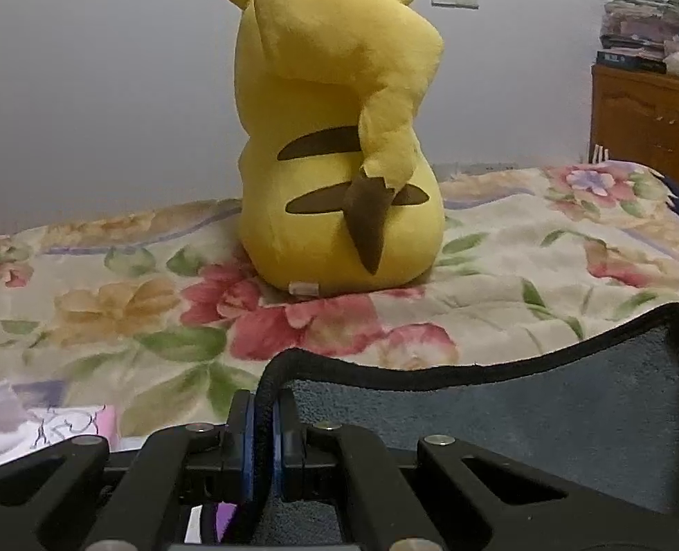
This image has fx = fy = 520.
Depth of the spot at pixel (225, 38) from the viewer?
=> 131.8 cm
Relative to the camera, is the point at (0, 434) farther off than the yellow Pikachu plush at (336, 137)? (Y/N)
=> N
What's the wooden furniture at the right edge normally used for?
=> Storing things
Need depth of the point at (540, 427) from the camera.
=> 20.6 cm
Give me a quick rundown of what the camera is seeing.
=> A yellow Pikachu plush sits on a bed with a floral cover, its back to the camera. The black gripper is in the foreground, with a dark grey cloth with black edging between its jaws. A plain wall is behind the bed, and a wooden cabinet with stuff piled on it is at the right.
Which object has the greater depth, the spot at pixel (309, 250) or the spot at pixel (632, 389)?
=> The spot at pixel (309, 250)
